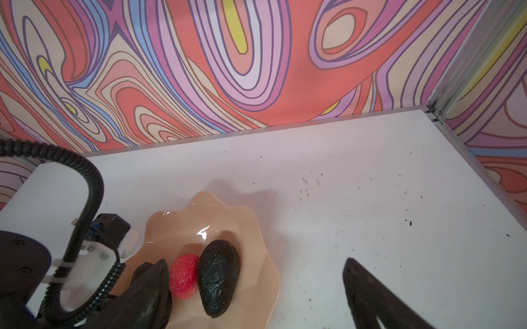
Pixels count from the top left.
Relative to the gripper, the dark avocado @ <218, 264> is on the left.
Between the red fruit @ <184, 270> and the fruit bowl @ <180, 232>, the object the gripper's fingertips would have to travel farther to reach is the fruit bowl.
